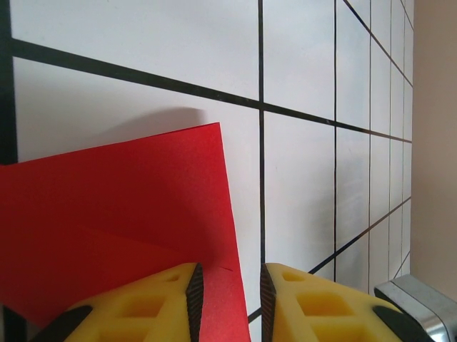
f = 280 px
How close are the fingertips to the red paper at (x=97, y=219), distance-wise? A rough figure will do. Around 5cm, I'd say.
